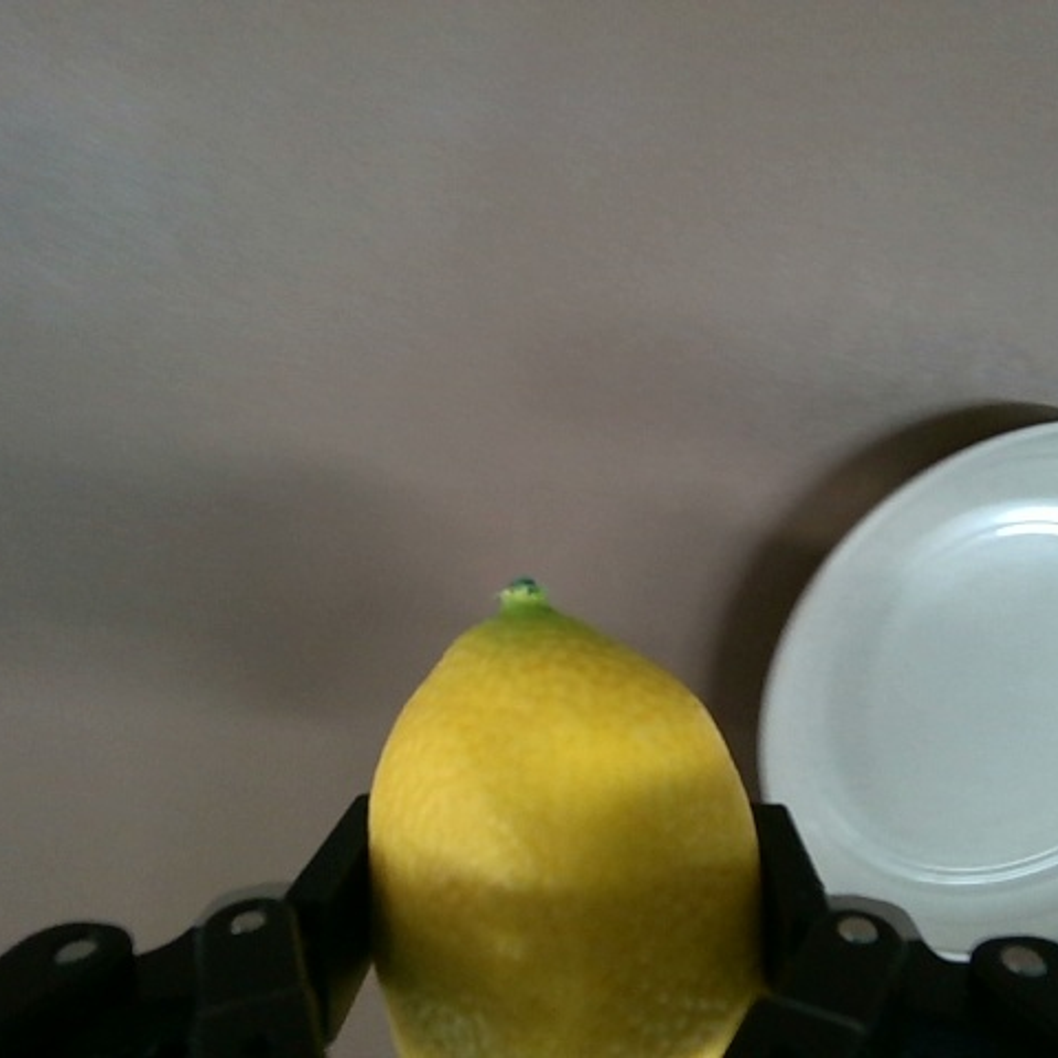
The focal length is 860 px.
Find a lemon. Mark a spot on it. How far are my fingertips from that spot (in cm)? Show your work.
Where the fingertips would meet: at (572, 861), depth: about 16.4 cm
Lemon: at (563, 836), depth: about 11.2 cm
Forward = object depth - fingertip depth = 11.2 - 16.4 = -5.2 cm
Right of the fingertips: about 0.2 cm
Down from the fingertips: about -2.3 cm
Straight-line distance = sqrt(forward^2 + right^2 + down^2) = sqrt((-5.2)^2 + 0.2^2 + (-2.3)^2) = 5.7 cm
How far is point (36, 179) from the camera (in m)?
0.22
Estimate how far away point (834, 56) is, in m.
0.24
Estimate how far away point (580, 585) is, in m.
0.27
